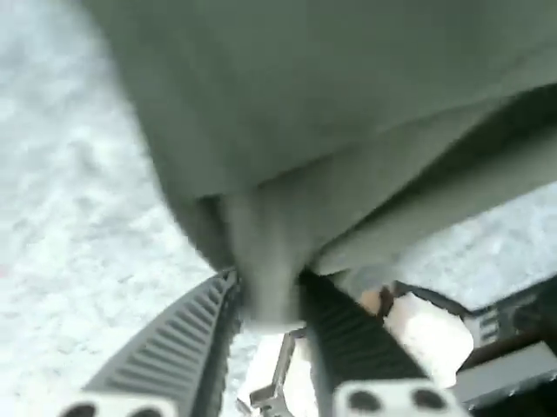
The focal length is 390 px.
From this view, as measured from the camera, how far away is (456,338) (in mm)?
210

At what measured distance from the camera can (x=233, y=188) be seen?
0.392ft

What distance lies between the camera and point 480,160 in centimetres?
13.7

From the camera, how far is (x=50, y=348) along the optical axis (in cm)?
17.7

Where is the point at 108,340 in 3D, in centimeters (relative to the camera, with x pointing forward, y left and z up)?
(18.0, 7.7, -6.0)

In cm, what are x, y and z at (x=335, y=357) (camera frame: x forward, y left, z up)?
(8.8, -1.3, -3.3)

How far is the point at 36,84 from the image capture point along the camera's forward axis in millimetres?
110

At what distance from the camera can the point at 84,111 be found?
4.60 inches

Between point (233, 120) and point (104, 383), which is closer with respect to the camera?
point (104, 383)

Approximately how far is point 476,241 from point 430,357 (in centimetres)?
6.9

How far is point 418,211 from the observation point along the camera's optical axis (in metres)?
0.144

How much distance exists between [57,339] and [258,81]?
14.7cm

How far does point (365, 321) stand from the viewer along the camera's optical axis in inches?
3.94

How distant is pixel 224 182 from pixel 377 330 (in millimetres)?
60

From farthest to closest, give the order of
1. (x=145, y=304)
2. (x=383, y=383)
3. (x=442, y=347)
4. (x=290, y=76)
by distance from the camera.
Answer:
(x=442, y=347) → (x=145, y=304) → (x=290, y=76) → (x=383, y=383)

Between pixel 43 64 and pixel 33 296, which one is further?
pixel 33 296

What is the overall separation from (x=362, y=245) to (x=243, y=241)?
0.160 ft

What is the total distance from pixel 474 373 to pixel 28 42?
0.455m

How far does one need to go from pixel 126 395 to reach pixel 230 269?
0.175 feet

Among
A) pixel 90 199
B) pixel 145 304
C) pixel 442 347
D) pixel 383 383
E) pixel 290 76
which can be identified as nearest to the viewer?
pixel 383 383

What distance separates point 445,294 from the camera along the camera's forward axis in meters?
0.211

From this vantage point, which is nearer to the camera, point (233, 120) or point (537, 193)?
point (233, 120)

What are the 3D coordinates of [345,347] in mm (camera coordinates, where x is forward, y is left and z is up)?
(91, -16, -32)
